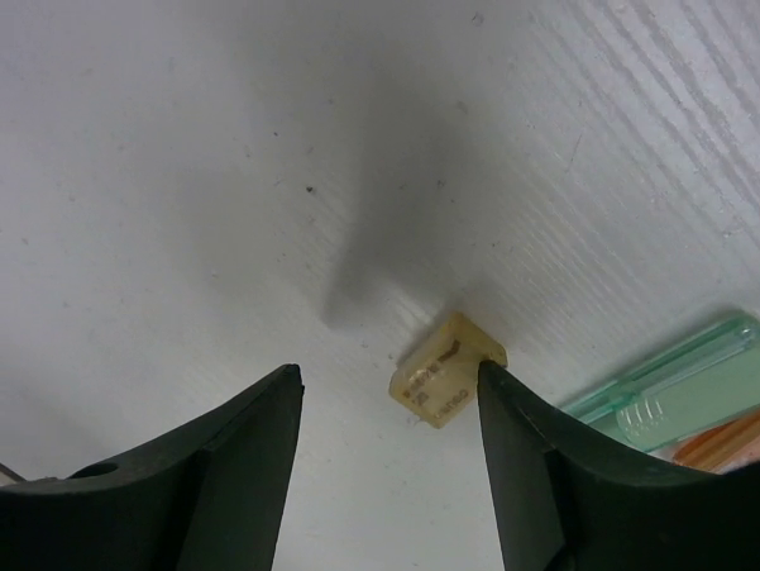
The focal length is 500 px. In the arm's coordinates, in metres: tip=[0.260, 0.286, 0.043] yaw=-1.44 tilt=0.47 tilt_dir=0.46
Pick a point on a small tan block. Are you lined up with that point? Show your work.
Small tan block: at (445, 370)
Going straight down, the gripper lands at: (400, 342)
Error right in the image ≈ 0.016 m
Error up in the image ≈ -0.002 m
Image right, in the arm's axes = (cos(yaw), sin(yaw)) = (cos(-1.44), sin(-1.44)) = (0.130, -0.991)
Image up, in the arm's axes = (-sin(yaw), cos(yaw)) = (0.991, 0.130)
Move = error right × image right + error up × image up = 0.016 × (0.130, -0.991) + (-0.002) × (0.991, 0.130) = (0.000, -0.016) m
Target = tip + move = (0.260, 0.286) + (0.000, -0.016) = (0.260, 0.270) m
Length of the move = √(0.000² + (-0.016)²) = 0.016 m
Lined up (within 0.02 m)? 0.016 < 0.02, so yes
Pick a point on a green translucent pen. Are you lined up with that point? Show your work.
Green translucent pen: at (689, 380)
Going straight down, the gripper lands at: (400, 342)
Error right in the image ≈ 0.086 m
Error up in the image ≈ 0.001 m
Image right, in the arm's axes = (cos(yaw), sin(yaw)) = (cos(-1.44), sin(-1.44)) = (0.130, -0.991)
Image up, in the arm's axes = (-sin(yaw), cos(yaw)) = (0.991, 0.130)
Move = error right × image right + error up × image up = 0.086 × (0.130, -0.991) + 0.001 × (0.991, 0.130) = (0.012, -0.085) m
Target = tip + move = (0.260, 0.286) + (0.012, -0.085) = (0.272, 0.201) m
Length of the move = √(0.012² + (-0.085)²) = 0.086 m
Lined up (within 0.02 m)? 0.086 ≥ 0.02, so no
